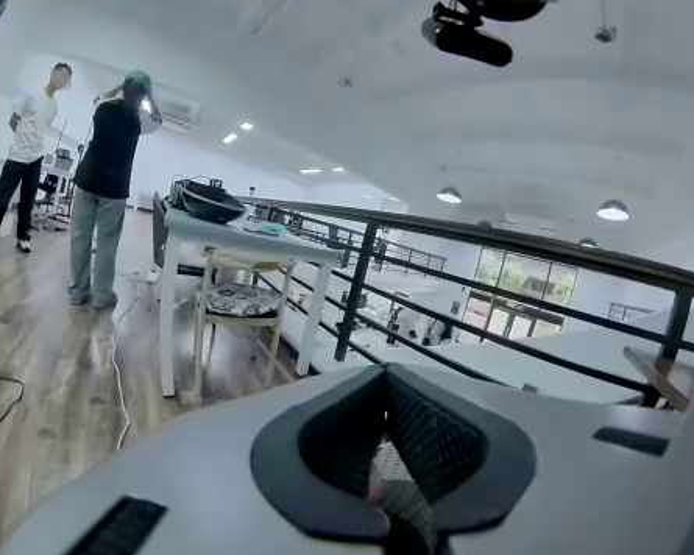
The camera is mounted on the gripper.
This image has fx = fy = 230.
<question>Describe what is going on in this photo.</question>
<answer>The photo shows an upper floor of a bright indoor space with a wood-look floor, tables and chairs beside a dark railing. Two people stand on the left, and one of them has both hands raised to their head. Beyond the railing is a lower level with large windows, and a dark gripper-like object sits in the foreground.</answer>
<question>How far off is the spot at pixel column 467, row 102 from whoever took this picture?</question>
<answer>The spot at pixel column 467, row 102 sits about 2.96 m away.</answer>
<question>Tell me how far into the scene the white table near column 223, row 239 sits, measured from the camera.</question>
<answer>I'd estimate 0.85 m.</answer>
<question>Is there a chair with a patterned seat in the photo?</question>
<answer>Yes, there is.</answer>
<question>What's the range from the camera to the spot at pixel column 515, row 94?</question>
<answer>The camera is 2.35 m from the spot at pixel column 515, row 94.</answer>
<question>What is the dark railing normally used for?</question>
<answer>It keeps people from falling over the edge to the level below.</answer>
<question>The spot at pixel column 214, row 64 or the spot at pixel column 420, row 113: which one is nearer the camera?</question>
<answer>That's the spot at pixel column 214, row 64.</answer>
